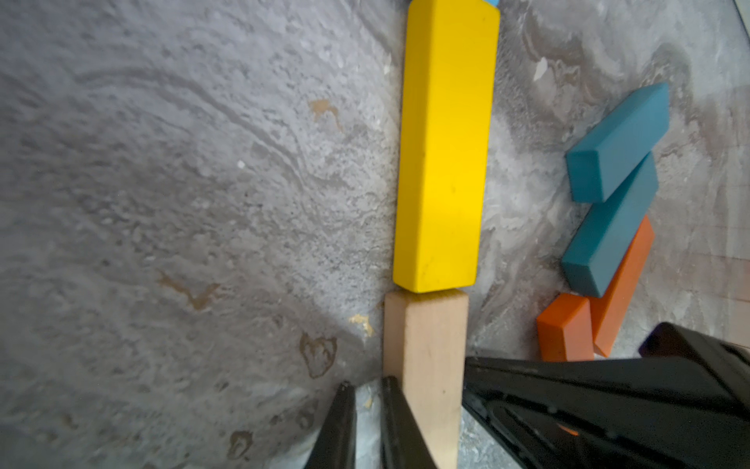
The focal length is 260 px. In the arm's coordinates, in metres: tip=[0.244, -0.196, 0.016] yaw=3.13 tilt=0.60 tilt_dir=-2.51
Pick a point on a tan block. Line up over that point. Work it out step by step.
Tan block: pixel (425, 337)
Going straight down, the gripper lands at: (364, 382)
Gap right in the image ~ 0.016 m
Gap up in the image ~ 0.019 m
Image right, in the arm's axes = (cos(yaw), sin(yaw)) = (cos(3.13), sin(3.13)) = (-1.000, 0.012)
Image up, in the arm's axes = (-sin(yaw), cos(yaw)) = (-0.012, -1.000)
Move = gap right * image right + gap up * image up = 0.016 * (-1.000, 0.012) + 0.019 * (-0.012, -1.000) = (-0.016, -0.019) m
Target = tip + move = (0.244, -0.196) + (-0.016, -0.019) = (0.228, -0.215) m
Length of the move = sqrt((-0.016)**2 + (-0.019)**2) = 0.025 m
Lined up to begin with (within 0.02 m)? 0.025 >= 0.02, so no
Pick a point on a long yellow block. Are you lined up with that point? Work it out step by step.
Long yellow block: pixel (442, 154)
Going straight down, the gripper lands at: (364, 382)
Gap right in the image ~ 0.019 m
Gap up in the image ~ 0.076 m
Image right, in the arm's axes = (cos(yaw), sin(yaw)) = (cos(3.13), sin(3.13)) = (-1.000, 0.012)
Image up, in the arm's axes = (-sin(yaw), cos(yaw)) = (-0.012, -1.000)
Move = gap right * image right + gap up * image up = 0.019 * (-1.000, 0.012) + 0.076 * (-0.012, -1.000) = (-0.020, -0.076) m
Target = tip + move = (0.244, -0.196) + (-0.020, -0.076) = (0.224, -0.272) m
Length of the move = sqrt((-0.020)**2 + (-0.076)**2) = 0.079 m
Lined up (within 0.02 m)? 0.079 >= 0.02, so no
